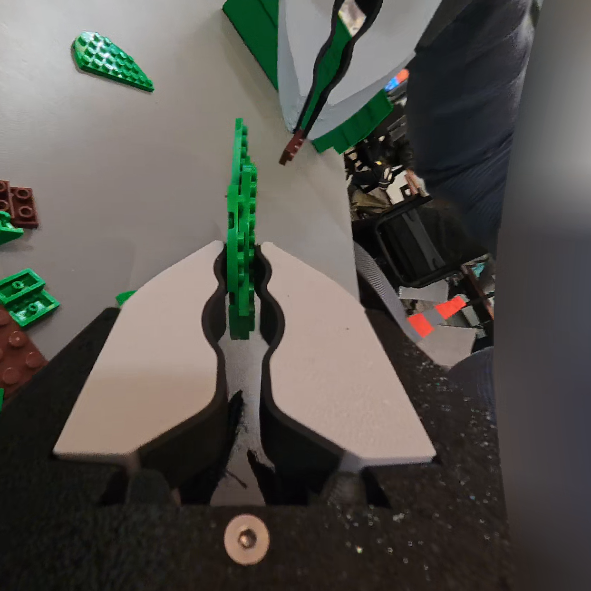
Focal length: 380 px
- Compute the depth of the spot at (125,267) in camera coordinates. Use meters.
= 0.161
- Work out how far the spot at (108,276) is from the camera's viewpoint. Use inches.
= 5.9
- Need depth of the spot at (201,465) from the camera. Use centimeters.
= 7.4
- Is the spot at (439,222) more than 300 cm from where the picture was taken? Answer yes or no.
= No
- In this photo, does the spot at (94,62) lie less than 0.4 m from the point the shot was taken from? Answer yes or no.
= Yes
